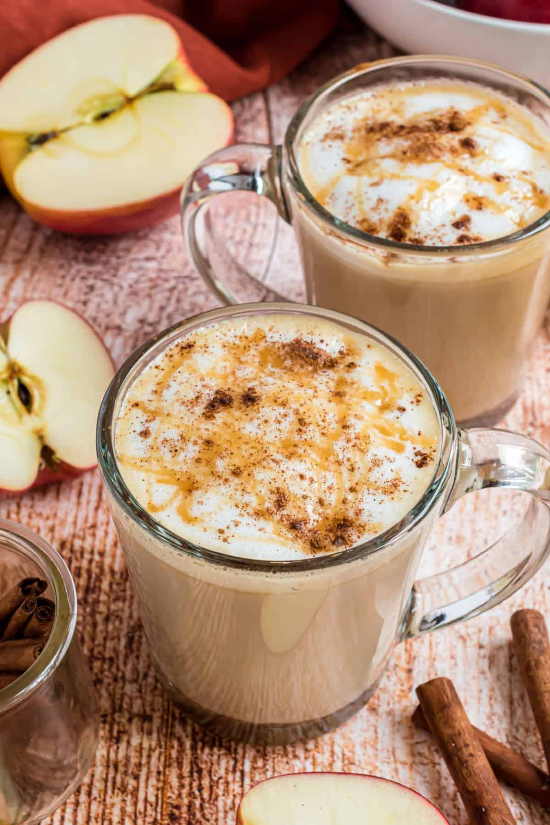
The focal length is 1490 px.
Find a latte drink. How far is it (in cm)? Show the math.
Pixel: (273, 515)
Endpoints: (263, 739), (283, 313)
Size in the image = √((283 − 263)² + (739 − 313)²) = 426 px
True size ≈ 10.6 cm
Distance = focal length × true size / size in the image = 1490 × 10.6 / 426 = 37.1 cm
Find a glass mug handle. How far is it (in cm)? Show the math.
Pixel: (231, 180)
Endpoints: (221, 300), (238, 144)
Size in the image = √((238 − 221)² + (300 − 144)²) = 157 px
True size ≈ 5.1 cm
Distance = focal length × true size / size in the image = 1490 × 5.1 / 157 = 48.4 cm
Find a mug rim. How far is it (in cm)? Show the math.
Pixel: (246, 562)
Endpoints: (98, 438), (454, 455)
Size in the image = √((454 − 98)² + (455 − 438)²) = 356 px
True size ≈ 8.7 cm
Distance = focal length × true size / size in the image = 1490 × 8.7 / 356 = 36.4 cm
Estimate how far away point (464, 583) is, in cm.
42.4
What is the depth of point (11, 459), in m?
0.462
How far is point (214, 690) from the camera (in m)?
0.401
